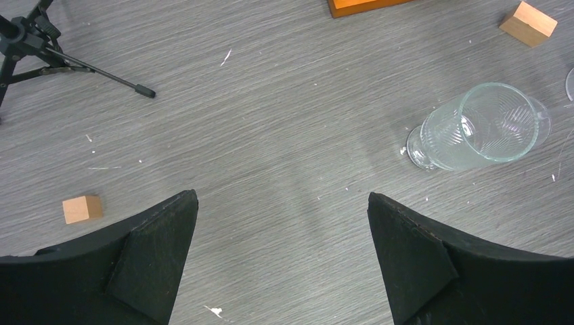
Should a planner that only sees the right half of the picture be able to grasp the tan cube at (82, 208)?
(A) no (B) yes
A
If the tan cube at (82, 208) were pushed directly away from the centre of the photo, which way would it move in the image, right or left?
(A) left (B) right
A
